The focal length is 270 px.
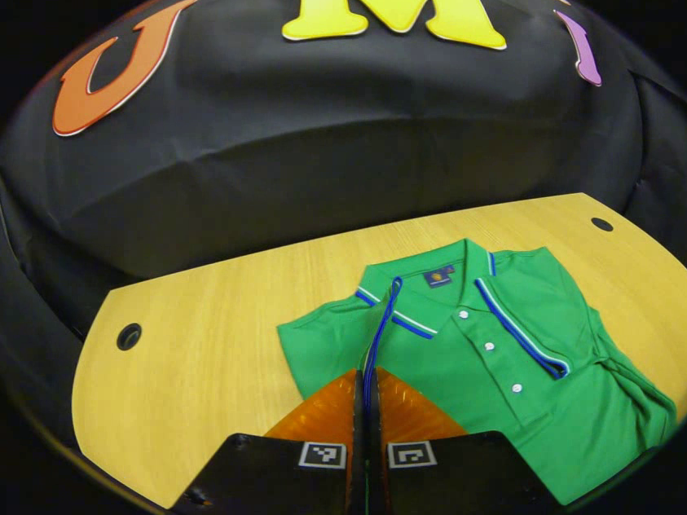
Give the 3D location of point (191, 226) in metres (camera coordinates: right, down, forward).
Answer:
(-0.224, -0.053, 0.337)

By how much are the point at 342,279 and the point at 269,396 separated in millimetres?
165

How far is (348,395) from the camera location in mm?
107

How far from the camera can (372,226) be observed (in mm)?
396

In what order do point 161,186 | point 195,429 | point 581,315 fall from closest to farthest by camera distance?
point 195,429 → point 581,315 → point 161,186

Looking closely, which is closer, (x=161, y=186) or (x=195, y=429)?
(x=195, y=429)

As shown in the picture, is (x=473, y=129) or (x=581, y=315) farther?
(x=473, y=129)

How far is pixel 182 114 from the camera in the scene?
0.798 ft

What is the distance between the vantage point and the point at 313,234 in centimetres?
38.6

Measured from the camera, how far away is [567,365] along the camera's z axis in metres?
0.135

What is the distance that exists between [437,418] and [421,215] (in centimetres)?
36.4

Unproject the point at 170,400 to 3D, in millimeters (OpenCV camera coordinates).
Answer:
(-172, 150, 172)

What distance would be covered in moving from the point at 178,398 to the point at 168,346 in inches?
3.20

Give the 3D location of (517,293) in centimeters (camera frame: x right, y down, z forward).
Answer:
(17.7, 4.1, 22.1)

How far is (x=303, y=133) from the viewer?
0.290 meters

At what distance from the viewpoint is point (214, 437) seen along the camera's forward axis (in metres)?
0.142

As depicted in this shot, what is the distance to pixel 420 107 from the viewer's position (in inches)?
11.15

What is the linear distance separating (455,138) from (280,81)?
25.7 cm

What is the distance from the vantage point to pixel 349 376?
12.8cm

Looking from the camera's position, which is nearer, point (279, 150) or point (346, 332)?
point (346, 332)

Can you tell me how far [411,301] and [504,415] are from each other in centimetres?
14.6

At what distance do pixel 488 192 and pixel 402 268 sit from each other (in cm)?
25.5

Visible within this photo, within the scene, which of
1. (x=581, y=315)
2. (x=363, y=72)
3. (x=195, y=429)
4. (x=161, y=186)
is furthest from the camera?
(x=161, y=186)
